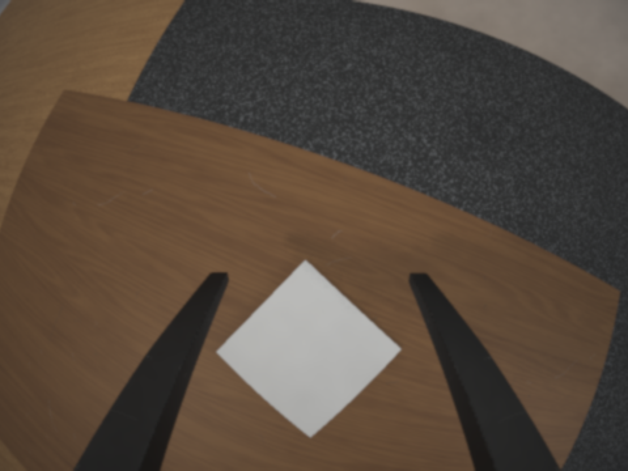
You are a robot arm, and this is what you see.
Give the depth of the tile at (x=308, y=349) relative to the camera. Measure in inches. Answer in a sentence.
The tile at (x=308, y=349) is at a depth of 6.7 inches.

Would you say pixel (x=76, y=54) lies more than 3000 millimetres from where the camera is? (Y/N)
N

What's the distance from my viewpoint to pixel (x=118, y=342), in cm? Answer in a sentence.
From the lens, pixel (x=118, y=342) is about 17.4 centimetres away.

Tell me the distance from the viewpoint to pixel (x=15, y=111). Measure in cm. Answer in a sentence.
Pixel (x=15, y=111) lies at roughly 115.6 centimetres from the camera.

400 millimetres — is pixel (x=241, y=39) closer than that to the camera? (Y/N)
Y

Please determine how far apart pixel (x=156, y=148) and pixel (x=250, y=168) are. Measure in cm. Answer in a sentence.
A string stretched from pixel (x=156, y=148) to pixel (x=250, y=168) would measure 7.8 centimetres.

